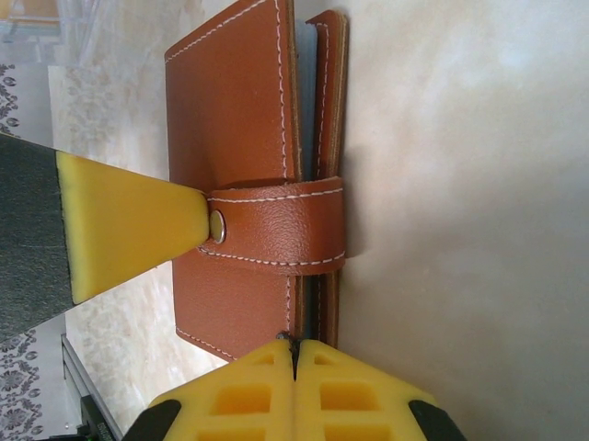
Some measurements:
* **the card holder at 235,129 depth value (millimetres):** 98
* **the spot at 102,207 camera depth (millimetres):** 85
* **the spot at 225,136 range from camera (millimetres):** 102
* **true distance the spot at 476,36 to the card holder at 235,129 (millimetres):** 60
